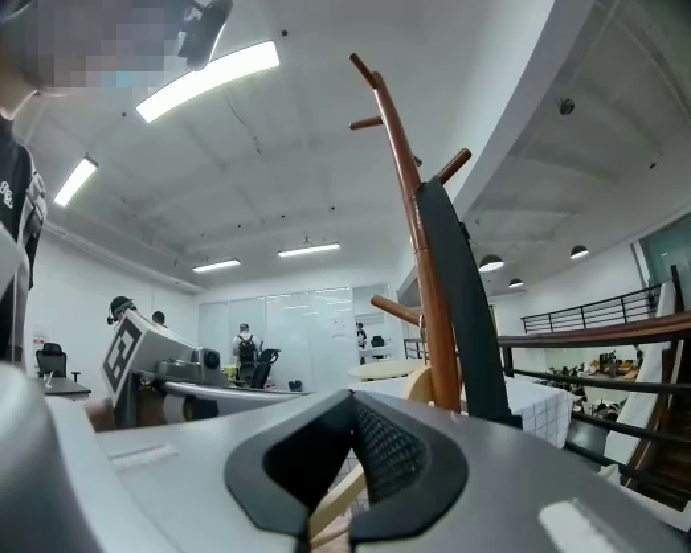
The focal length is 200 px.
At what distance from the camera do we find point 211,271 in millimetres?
5199

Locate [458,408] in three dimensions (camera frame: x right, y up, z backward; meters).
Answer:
(0.125, -0.143, -0.174)

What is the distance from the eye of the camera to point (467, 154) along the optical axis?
0.220 metres

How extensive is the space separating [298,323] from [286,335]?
1.313 feet

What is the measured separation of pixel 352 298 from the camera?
4.629 m

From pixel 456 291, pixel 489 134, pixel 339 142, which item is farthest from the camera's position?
pixel 339 142

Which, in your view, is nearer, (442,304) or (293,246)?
(442,304)

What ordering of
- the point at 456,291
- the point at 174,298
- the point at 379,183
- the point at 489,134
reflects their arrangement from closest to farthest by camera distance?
the point at 456,291
the point at 489,134
the point at 379,183
the point at 174,298

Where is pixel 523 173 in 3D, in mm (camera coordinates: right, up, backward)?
(2986, 1830, -2541)

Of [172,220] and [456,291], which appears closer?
[456,291]

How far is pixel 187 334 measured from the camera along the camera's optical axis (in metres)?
4.440

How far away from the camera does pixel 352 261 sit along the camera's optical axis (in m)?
4.913

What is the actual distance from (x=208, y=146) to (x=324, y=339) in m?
4.122

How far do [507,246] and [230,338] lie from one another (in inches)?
301.79

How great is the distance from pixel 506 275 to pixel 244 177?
6.817m

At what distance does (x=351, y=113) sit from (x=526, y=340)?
9.278 feet

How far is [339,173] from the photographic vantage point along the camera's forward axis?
3074 mm

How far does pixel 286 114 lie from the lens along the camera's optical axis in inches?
80.62

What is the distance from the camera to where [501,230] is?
4.105 m

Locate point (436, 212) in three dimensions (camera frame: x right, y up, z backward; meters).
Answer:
(0.108, 0.079, -0.224)

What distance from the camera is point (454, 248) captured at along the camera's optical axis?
19.8cm

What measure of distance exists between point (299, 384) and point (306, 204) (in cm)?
380.8

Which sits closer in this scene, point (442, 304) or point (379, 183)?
point (442, 304)
